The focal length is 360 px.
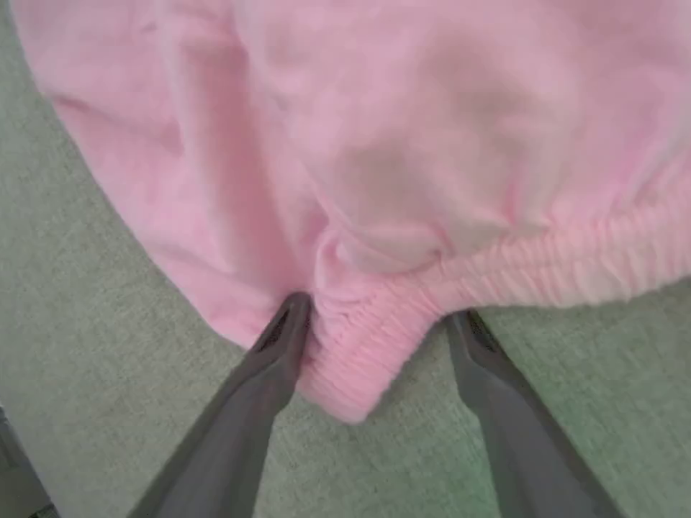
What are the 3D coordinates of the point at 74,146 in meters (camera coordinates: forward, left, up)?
(0.123, 0.089, 0.037)

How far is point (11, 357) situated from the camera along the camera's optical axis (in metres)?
0.13

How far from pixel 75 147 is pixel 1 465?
1.173 feet

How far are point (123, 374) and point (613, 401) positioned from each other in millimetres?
149

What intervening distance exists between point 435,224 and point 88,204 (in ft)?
0.37

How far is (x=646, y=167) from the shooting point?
7.4 centimetres

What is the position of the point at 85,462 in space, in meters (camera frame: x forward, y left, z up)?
(0.127, 0.090, -0.071)

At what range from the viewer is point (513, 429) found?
6.3 cm

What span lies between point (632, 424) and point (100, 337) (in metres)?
0.16

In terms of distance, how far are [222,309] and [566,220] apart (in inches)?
3.88

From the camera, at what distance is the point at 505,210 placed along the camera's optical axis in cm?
8.5

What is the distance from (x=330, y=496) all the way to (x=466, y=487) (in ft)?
0.13

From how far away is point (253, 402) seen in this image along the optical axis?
0.07 meters

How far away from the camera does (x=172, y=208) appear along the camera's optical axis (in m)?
0.11

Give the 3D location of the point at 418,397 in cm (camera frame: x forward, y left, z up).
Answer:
(10.0, -2.1, -4.0)

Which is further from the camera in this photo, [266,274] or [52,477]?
[52,477]

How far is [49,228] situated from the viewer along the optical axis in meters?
0.13

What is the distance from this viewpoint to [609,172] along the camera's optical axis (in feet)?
0.25

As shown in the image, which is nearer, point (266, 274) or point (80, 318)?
point (266, 274)

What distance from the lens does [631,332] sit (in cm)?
9.0

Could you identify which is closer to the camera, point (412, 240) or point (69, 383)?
point (412, 240)
